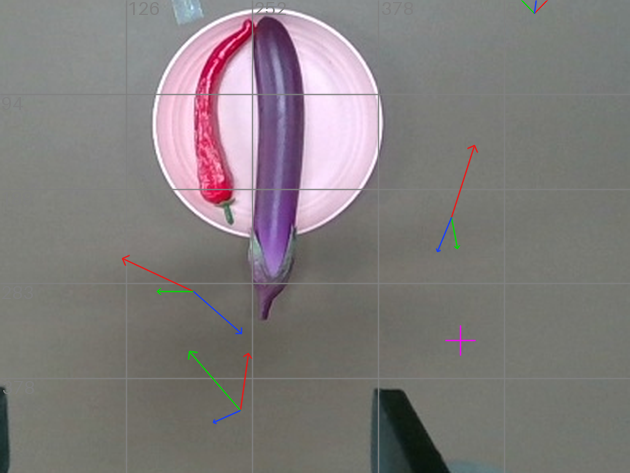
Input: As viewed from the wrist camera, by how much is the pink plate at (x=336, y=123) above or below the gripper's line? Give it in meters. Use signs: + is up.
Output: +0.069
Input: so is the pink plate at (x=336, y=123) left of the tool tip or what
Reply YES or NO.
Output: NO.
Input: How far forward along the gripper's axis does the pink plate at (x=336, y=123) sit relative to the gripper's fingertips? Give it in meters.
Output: 0.391
